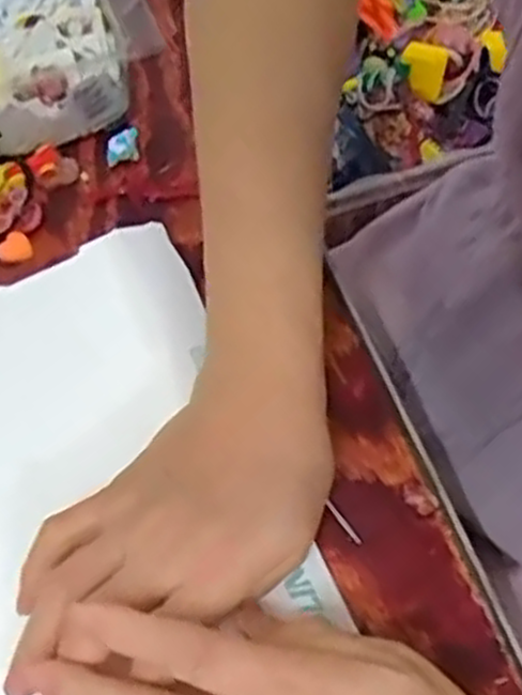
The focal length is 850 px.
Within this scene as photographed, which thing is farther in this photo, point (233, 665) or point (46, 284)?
point (46, 284)

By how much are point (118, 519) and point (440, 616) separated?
0.138m

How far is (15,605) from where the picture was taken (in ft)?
1.134

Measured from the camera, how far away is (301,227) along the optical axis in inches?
14.06

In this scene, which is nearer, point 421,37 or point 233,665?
point 233,665

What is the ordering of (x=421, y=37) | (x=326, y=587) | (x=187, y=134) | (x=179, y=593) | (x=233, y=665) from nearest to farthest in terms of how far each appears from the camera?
(x=233, y=665) < (x=179, y=593) < (x=326, y=587) < (x=187, y=134) < (x=421, y=37)

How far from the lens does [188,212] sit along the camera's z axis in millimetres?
458

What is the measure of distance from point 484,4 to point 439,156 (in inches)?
7.24

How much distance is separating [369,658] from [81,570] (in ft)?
0.381

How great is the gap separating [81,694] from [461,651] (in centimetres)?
15.4

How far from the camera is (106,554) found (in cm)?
32.7

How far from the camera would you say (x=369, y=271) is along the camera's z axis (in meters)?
0.524

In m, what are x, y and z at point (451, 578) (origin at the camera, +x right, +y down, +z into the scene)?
(0.080, 0.097, 0.352)

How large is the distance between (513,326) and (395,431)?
8.0 centimetres

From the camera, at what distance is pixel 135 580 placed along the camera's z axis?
318 millimetres

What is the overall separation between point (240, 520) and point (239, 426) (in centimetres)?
3.7

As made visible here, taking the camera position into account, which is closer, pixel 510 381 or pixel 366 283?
pixel 510 381

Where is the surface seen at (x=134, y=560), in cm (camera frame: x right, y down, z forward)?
(-4.9, 8.3, 32.2)

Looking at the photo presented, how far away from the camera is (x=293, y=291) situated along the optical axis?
1.158 feet

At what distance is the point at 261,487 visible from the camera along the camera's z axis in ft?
1.075

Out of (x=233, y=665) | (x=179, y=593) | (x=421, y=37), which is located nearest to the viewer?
(x=233, y=665)

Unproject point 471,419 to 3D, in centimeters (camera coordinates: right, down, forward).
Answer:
(10.5, 3.6, 42.6)

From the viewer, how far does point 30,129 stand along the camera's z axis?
1.511 ft
